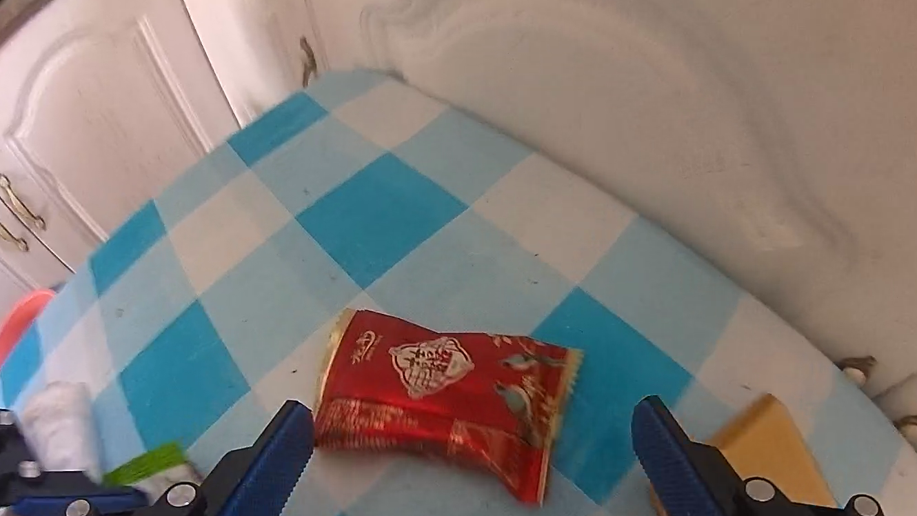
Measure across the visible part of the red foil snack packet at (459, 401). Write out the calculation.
Actual span ≈ 7.3 cm
Opposite edges: (327, 365), (558, 428)
Span in the image = √((558 - 327)² + (428 - 365)²) = 239 px
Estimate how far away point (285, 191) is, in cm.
18.6
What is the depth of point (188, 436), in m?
0.126
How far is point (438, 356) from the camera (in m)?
0.128
